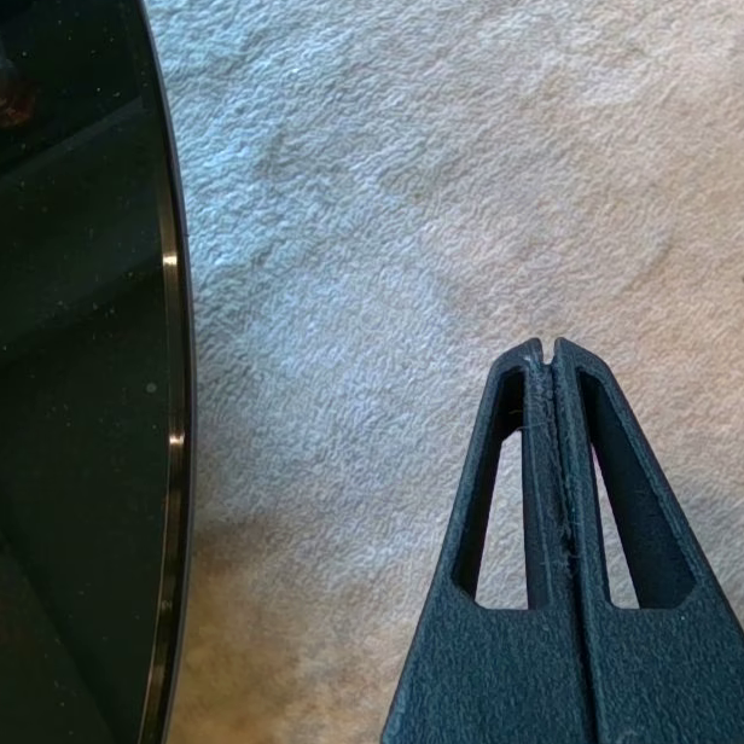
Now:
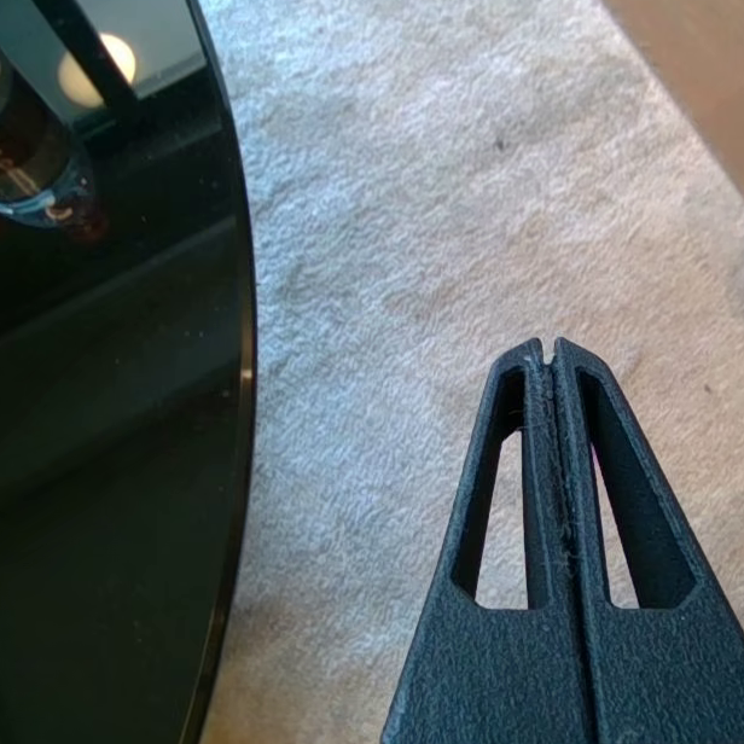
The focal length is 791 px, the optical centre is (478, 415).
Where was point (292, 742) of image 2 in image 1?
[295, 655]
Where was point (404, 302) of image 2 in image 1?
[401, 179]
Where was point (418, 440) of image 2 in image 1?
[420, 338]
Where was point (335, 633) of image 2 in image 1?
[334, 546]
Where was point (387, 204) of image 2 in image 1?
[379, 59]
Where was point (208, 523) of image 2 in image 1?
[137, 570]
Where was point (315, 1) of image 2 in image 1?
out of view
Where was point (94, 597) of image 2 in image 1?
[2, 659]
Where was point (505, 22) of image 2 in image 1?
out of view
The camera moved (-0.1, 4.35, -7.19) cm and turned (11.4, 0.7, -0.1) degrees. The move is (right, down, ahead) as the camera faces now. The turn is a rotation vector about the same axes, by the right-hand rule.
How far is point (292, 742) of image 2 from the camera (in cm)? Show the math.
In image 1: (295, 655)
Lens distortion: small
Corrected for the turn = (295, 655) rotated by (-11.4, -0.7, 0.1) degrees = (268, 841)
Shift in y = 841 - 742 = 99 px
Pixels from centre = 841 - 415 = 426 px
Depth = (focal length * move down - pixels from centre * move ahead) / shift = (791 * 4.35 - 426 * (-7.19)) / 99 = (3440.85 - (-3062.94)) / 99 = 6503.79 / 99 = 65.7 cm
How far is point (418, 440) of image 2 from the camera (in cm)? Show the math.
In image 1: (420, 338)
Lens distortion: small
Corrected for the turn = (420, 338) rotated by (-11.4, -0.7, 0.1) degrees = (410, 496)
Shift in y = 496 - 440 = 56 px
Pixels from centre = 496 - 415 = 81 px
Depth = (focal length * move down - pixels from centre * move ahead) / shift = (791 * 4.35 - 81 * (-7.19)) / 56 = (3440.85 - (-582.39)) / 56 = 4023.24 / 56 = 71.8 cm
